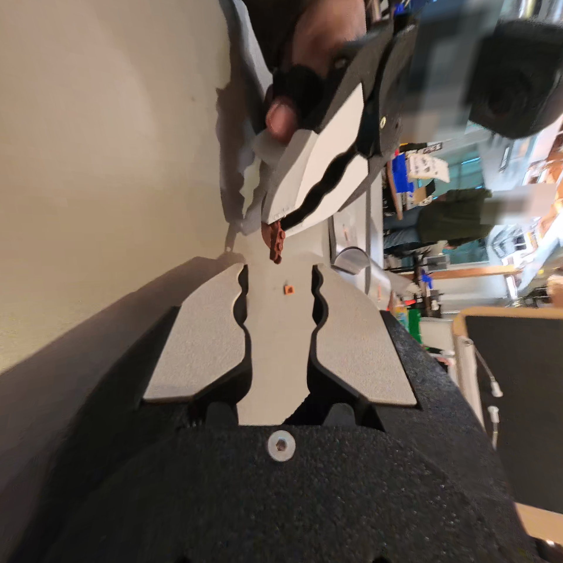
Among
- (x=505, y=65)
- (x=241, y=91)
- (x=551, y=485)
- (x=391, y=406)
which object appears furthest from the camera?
(x=551, y=485)

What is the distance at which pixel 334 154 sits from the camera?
0.477ft

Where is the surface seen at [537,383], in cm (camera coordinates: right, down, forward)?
(43.2, 17.2, 39.8)

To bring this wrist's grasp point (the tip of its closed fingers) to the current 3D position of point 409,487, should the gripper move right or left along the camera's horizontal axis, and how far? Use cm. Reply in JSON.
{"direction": "right", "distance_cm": 2.5}

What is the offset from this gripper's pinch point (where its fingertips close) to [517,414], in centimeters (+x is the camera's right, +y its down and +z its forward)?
(39.2, 22.8, 24.6)

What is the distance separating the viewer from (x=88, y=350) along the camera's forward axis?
9.5 cm

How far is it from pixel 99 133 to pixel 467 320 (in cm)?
59.1

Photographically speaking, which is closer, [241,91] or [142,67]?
[142,67]

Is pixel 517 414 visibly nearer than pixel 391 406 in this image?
No

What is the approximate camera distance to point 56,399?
86mm

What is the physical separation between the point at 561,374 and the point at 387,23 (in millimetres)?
572

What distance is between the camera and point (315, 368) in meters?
0.072

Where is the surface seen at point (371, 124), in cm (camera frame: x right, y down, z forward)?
(6.1, -10.6, 16.0)

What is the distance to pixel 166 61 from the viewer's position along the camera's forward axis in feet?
0.451

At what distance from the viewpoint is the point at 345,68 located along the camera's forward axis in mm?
122

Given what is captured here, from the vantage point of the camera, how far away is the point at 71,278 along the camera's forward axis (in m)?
0.092

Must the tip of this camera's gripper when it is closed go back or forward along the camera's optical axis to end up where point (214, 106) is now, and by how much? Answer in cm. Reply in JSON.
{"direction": "forward", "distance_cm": 2.2}

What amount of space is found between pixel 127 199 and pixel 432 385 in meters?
0.142

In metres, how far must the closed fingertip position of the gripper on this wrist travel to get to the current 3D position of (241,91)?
0.159

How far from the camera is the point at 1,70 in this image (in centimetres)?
8.2

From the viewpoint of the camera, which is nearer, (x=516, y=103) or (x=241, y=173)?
(x=516, y=103)

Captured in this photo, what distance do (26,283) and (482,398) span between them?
1.921ft

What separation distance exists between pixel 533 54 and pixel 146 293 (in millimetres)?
217

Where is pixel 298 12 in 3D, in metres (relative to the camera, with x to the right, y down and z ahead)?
(0.011, -0.182, 0.160)

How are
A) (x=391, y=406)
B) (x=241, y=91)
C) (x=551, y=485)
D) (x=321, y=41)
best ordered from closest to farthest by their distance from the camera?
(x=391, y=406) < (x=321, y=41) < (x=241, y=91) < (x=551, y=485)

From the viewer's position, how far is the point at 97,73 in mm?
106

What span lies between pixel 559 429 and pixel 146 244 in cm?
61.7
